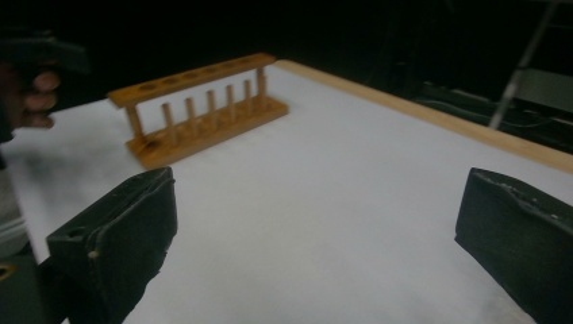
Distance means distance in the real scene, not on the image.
The direct distance between point [360, 76] and point [437, 246] works out to 1558 mm.
Taking depth into account, point [473, 259] and point [556, 168] are 260 mm apart.
The range from the camera to point [558, 266] is 62 mm.
Measured from the camera, point [264, 205] is 316 mm away.
From where the picture was taken, point [437, 246] is about 274 mm away.
